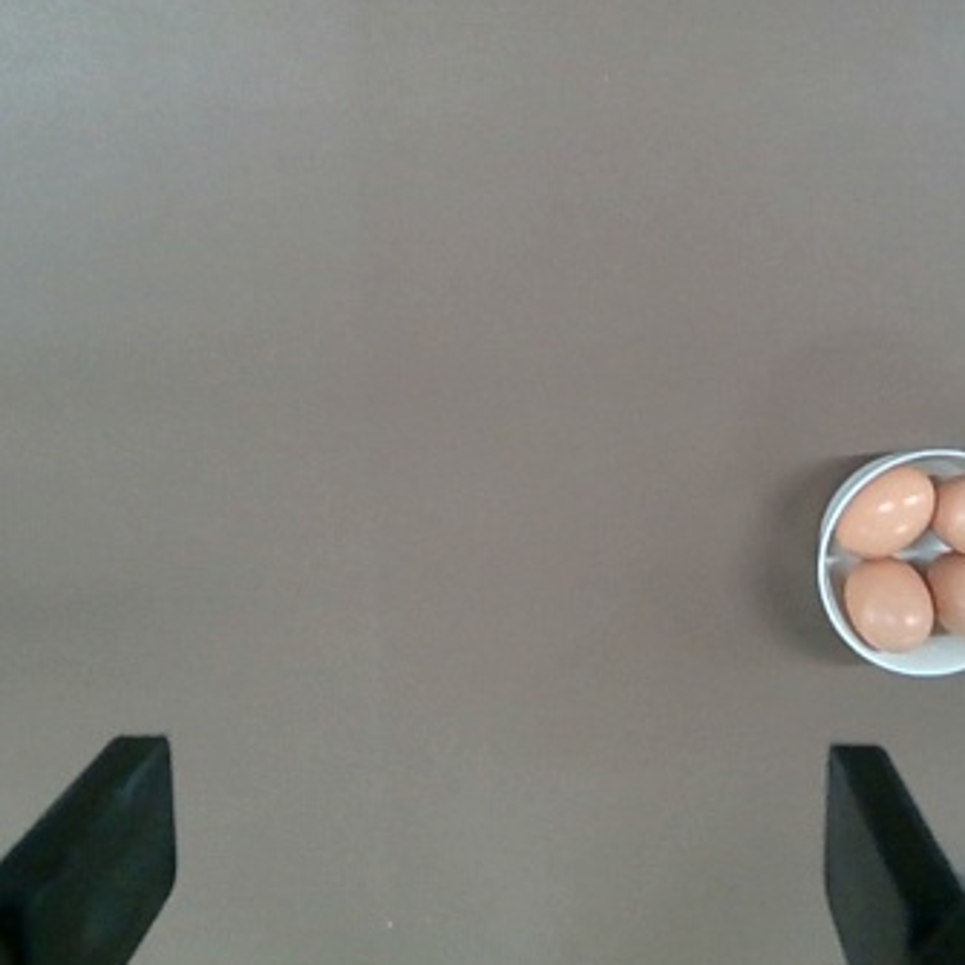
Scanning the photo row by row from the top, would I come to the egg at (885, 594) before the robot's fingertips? Yes
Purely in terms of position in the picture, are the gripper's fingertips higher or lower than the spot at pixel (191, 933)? Higher
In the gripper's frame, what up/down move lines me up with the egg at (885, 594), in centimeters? 10.4 cm down
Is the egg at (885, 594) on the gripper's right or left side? Right
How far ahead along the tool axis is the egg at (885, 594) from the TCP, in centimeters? Approx. 38.8 cm
